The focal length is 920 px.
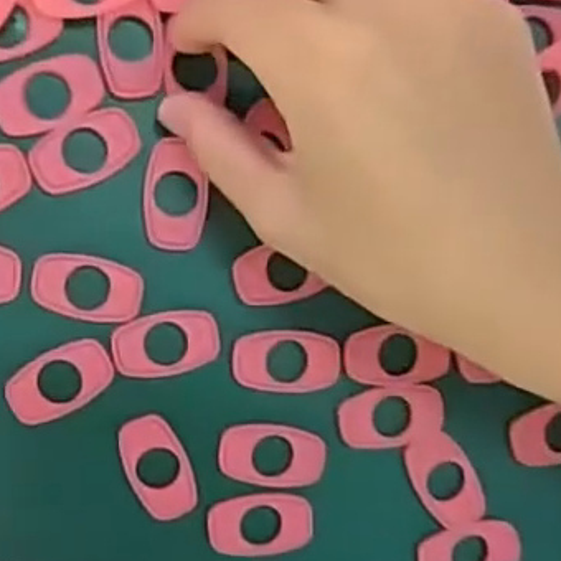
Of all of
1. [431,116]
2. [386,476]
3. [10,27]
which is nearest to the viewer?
[431,116]

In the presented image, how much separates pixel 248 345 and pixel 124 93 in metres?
0.084

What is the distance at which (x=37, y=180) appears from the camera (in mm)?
267

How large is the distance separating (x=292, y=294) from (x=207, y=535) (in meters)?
0.079

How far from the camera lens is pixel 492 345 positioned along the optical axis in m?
0.231

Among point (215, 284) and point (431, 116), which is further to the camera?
point (215, 284)

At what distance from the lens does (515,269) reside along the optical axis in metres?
0.230

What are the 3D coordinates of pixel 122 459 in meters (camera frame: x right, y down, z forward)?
(-0.048, 0.055, 0.275)

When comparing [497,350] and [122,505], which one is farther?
[122,505]

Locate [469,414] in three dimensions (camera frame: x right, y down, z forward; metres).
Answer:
(0.059, 0.043, 0.295)

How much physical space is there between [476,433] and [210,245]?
0.341ft

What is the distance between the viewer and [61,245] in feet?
0.886

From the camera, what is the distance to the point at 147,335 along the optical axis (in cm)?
27.5

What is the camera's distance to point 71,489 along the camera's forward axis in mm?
274

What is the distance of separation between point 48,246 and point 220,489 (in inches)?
3.57

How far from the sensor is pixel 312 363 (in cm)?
28.5

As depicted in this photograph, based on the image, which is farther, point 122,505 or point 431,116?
point 122,505

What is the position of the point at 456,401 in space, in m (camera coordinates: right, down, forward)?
(0.055, 0.039, 0.294)

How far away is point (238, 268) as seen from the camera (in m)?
0.280

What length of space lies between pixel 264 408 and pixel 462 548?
3.21 inches

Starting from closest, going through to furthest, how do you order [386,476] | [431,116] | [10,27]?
[431,116], [10,27], [386,476]

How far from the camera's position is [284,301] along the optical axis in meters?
0.281
